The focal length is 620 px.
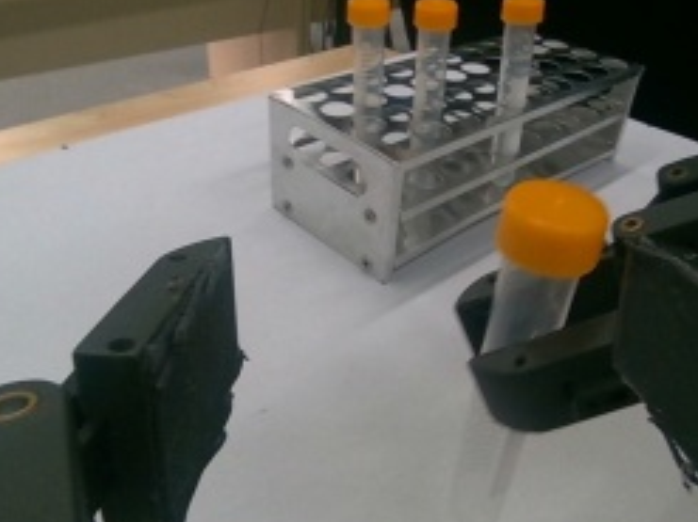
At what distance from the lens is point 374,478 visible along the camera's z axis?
0.23 m

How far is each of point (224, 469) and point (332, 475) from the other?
41mm

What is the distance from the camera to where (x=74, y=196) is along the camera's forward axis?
1.276 feet

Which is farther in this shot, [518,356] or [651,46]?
[651,46]

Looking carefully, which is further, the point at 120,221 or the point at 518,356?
the point at 120,221

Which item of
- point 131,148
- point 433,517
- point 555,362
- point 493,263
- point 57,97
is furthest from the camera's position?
point 57,97

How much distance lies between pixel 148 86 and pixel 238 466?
7.491ft

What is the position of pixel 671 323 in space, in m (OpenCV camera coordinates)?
(0.045, 0.009, 0.084)

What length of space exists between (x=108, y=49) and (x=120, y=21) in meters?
0.07

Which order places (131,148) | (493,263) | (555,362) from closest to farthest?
(555,362) → (493,263) → (131,148)

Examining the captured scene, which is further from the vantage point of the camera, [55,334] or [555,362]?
[55,334]

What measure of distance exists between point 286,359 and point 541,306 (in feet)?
0.57

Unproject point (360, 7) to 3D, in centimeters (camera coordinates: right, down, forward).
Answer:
(0.6, -12.6, 30.6)

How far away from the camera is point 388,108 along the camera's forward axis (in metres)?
0.34

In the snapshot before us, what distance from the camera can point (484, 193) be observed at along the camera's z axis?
36.2cm

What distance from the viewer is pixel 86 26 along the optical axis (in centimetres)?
149.3

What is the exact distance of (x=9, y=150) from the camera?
0.47 meters

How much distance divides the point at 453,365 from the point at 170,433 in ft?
0.74

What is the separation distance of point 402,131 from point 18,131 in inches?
13.73

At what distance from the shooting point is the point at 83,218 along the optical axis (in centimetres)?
37.0

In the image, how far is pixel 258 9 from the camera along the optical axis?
1740 mm

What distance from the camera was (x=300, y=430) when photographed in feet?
0.82

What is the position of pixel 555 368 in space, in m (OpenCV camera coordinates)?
(0.043, 0.022, 0.126)
